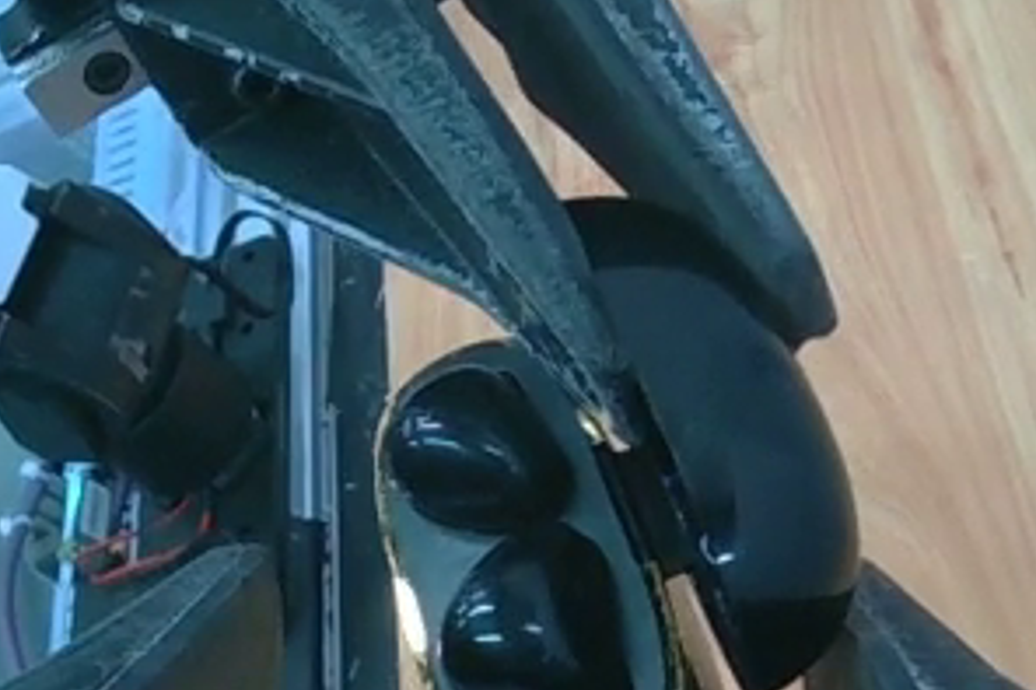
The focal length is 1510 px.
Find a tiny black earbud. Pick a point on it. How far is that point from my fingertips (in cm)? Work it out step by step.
Where the fingertips would meet: pixel (520, 591), depth ≈ 14.9 cm
Tiny black earbud: pixel (477, 460), depth ≈ 13.9 cm
Forward = object depth - fingertip depth = 13.9 - 14.9 = -1.0 cm
Right of the fingertips ≈ -0.4 cm
Down from the fingertips ≈ -1.3 cm
Distance = √(forward² + right² + down²) = √((-1.0)² + (-0.4)² + (-1.3)²) = 1.7 cm
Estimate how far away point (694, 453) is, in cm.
12.3
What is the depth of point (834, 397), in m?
0.537
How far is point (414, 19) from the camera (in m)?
0.130
